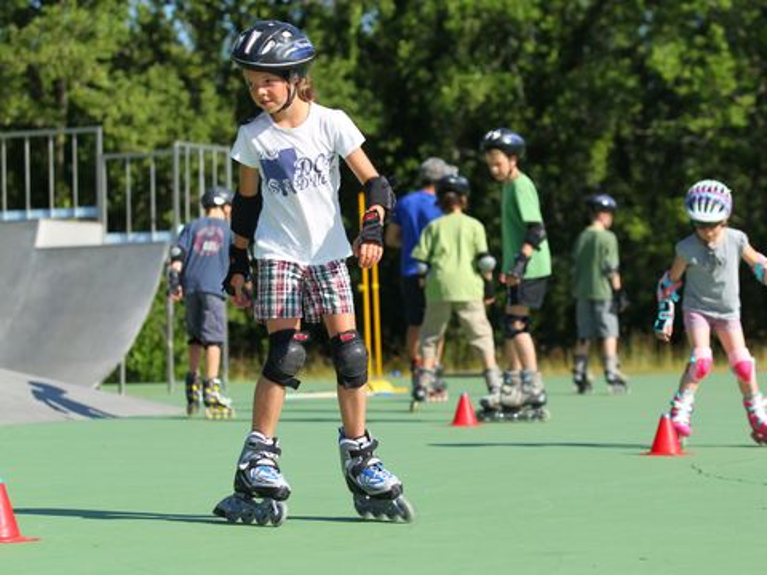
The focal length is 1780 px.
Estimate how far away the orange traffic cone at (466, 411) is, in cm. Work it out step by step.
Endpoints: (465, 392), (465, 427)
Physical size ≈ 21.7 cm
Size in pixels = 427 - 392 = 35 px
Distance = focal length × physical size / size in pixels = 1780 × 21.7 / 35 = 1103.6 cm
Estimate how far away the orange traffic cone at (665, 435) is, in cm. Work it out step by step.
Endpoints: (665, 413), (665, 456)
Physical size ≈ 21.0 cm
Size in pixels = 456 - 413 = 43 px
Distance = focal length × physical size / size in pixels = 1780 × 21.0 / 43 = 869.3 cm
